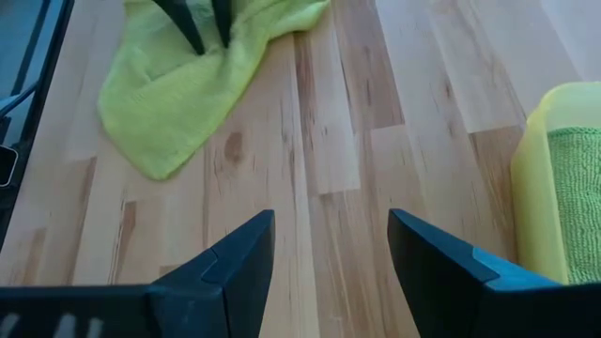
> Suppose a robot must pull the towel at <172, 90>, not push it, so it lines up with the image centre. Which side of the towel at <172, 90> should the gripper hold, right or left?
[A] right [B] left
[A]
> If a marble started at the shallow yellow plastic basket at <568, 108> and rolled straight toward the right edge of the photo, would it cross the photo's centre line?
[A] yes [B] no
[B]
